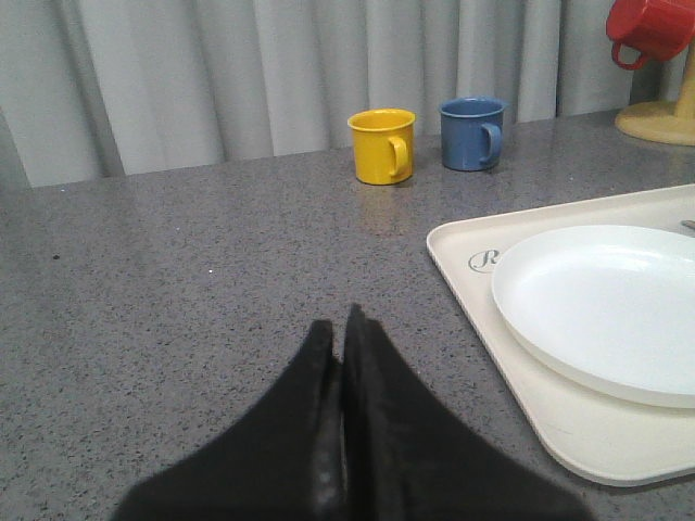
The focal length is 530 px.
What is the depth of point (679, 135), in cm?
63.1
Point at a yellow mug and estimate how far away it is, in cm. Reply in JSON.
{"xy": [382, 130], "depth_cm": 57.1}
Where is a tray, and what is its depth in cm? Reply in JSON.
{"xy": [619, 442], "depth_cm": 27.8}
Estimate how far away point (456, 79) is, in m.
0.728
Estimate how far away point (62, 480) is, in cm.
29.0
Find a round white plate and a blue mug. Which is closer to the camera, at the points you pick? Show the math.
Round white plate: at (597, 299), depth ≈ 38.3 cm
Blue mug: at (471, 119), depth ≈ 58.5 cm
Comparison: 38.3 < 58.5
Answer: round white plate
